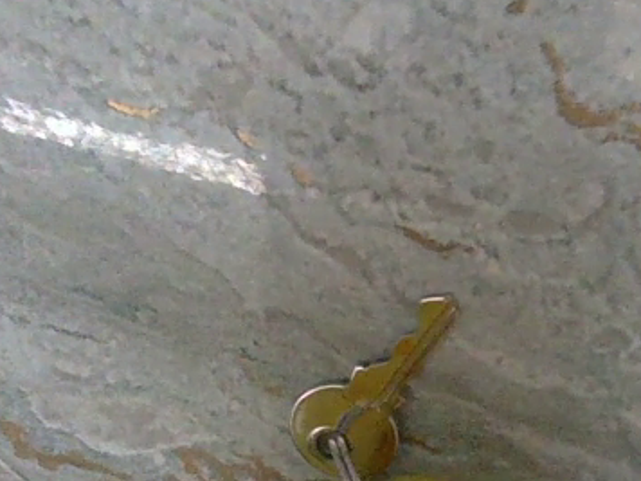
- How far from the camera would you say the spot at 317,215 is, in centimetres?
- 7.8 centimetres
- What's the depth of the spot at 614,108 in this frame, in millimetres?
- 66 millimetres
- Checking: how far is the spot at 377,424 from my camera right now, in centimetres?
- 8.8 centimetres
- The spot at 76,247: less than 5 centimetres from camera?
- No
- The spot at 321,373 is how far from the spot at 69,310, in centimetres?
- 3.3 centimetres
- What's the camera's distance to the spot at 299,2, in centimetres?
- 6.8 centimetres
